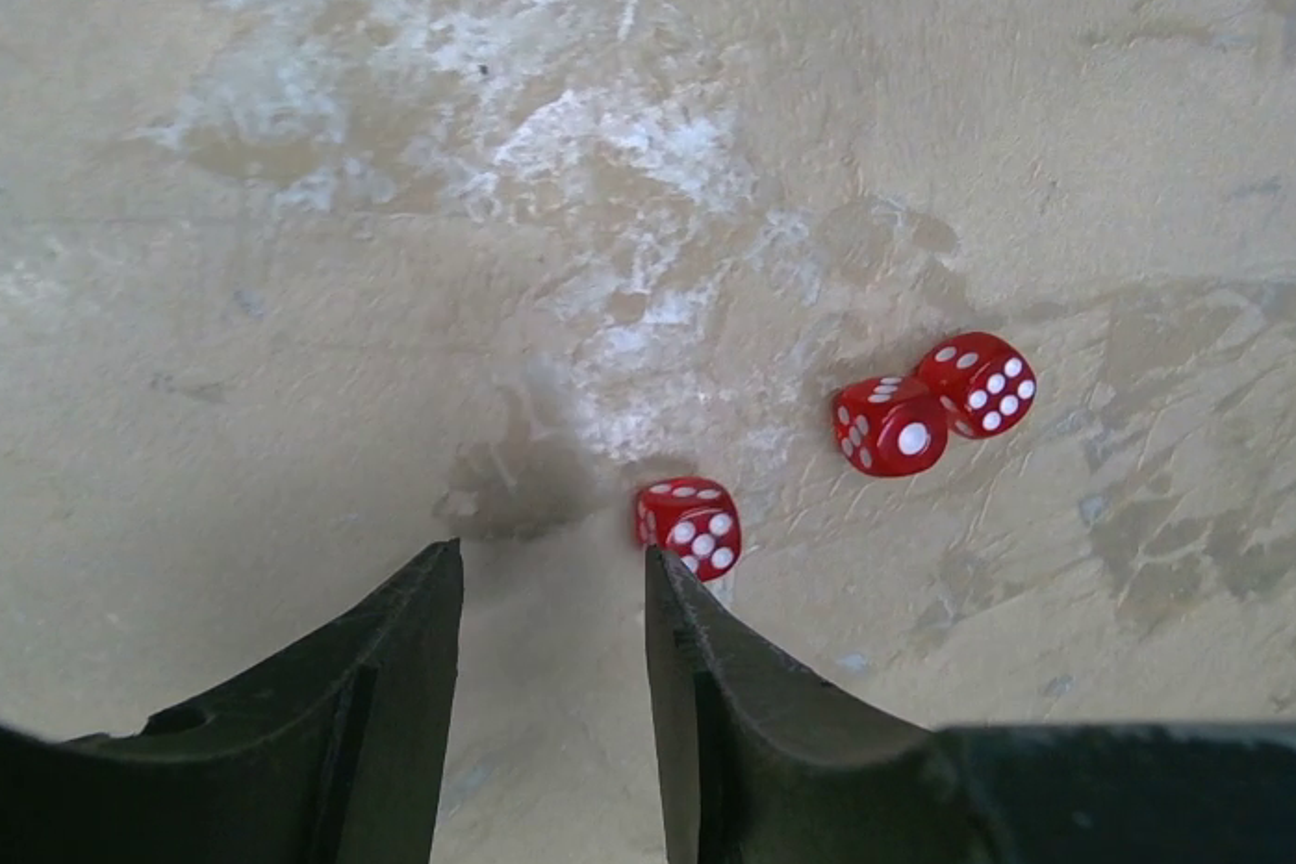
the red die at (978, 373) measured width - 1.9 cm
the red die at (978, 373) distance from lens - 16.7 cm
